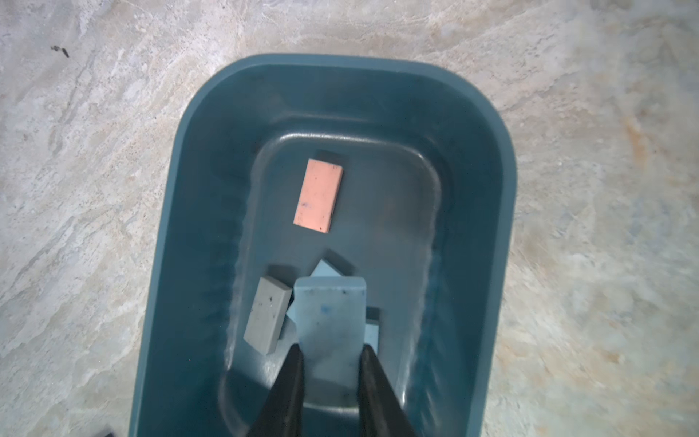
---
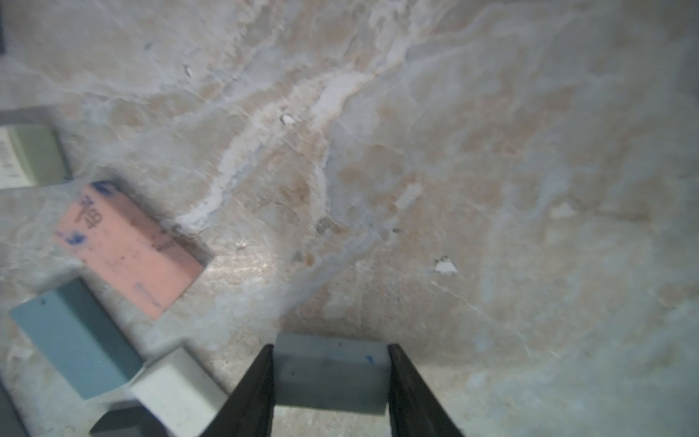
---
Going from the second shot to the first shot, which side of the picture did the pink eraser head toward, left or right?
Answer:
right
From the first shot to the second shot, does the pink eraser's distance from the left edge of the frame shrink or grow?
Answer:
shrink
